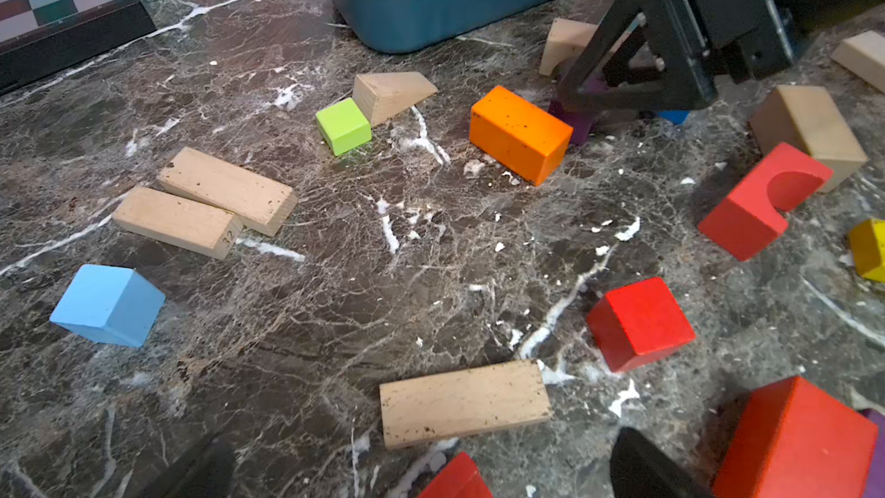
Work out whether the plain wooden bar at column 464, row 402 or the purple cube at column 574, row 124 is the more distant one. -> the purple cube
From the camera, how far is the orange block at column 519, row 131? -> 9.5 in
